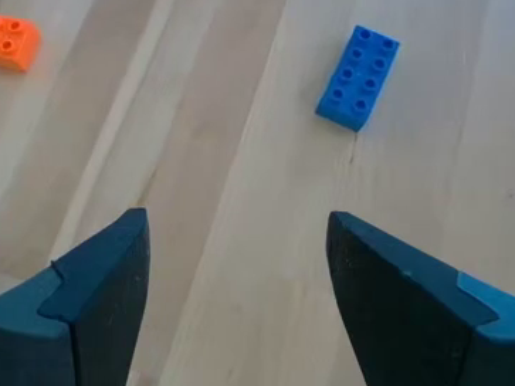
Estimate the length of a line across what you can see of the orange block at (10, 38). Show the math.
Real span ≈ 3.7 cm
Edge pixels: (1, 68), (17, 19)
Apparent span = √((17 - 1)² + (68 - 19)²) = 52 px
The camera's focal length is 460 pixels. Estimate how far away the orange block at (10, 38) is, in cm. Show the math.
Depth = focal length · real span / apparent span = 460 · 3.7 / 52 = 32.7 cm
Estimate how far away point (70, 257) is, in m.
0.079
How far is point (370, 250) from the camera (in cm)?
8.3
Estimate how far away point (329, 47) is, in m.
0.333
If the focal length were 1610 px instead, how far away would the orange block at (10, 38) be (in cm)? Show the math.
Depth = focal length · real span / apparent span = 1610 · 3.7 / 52 = 114.6 cm
